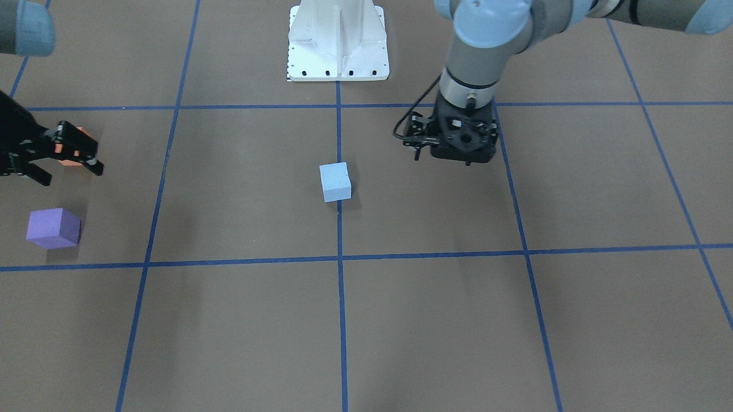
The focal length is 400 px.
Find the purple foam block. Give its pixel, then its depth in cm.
(56, 228), 77.2 cm
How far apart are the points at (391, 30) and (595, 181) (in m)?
0.665
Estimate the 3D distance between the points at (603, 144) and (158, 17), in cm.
122.2
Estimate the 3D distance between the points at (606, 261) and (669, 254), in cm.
15.1
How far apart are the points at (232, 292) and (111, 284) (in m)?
0.239
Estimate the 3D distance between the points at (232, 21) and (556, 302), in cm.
108.0
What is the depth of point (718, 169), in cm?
97.1
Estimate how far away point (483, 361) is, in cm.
76.1
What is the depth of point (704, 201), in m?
0.930
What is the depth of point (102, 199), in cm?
85.9
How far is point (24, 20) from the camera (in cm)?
53.1
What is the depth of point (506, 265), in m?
0.845
